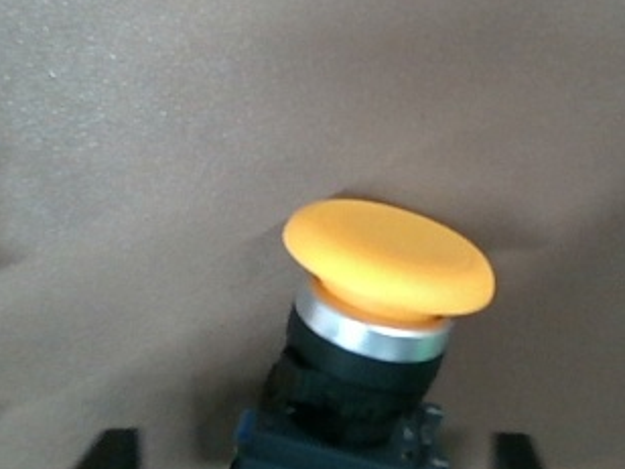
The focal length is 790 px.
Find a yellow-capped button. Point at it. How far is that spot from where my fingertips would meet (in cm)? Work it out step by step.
Where the fingertips would meet: pixel (322, 463), depth: about 16.4 cm
Yellow-capped button: pixel (394, 264), depth: about 13.4 cm
Ahead = object depth - fingertip depth = 13.4 - 16.4 = -3.0 cm
Right of the fingertips: about 1.4 cm
Down from the fingertips: about -4.5 cm
Straight-line distance = sqrt(ahead^2 + right^2 + down^2) = sqrt((-3.0)^2 + 1.4^2 + (-4.5)^2) = 5.6 cm
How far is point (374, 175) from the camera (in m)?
0.16
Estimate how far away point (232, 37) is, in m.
0.15
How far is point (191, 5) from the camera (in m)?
0.15
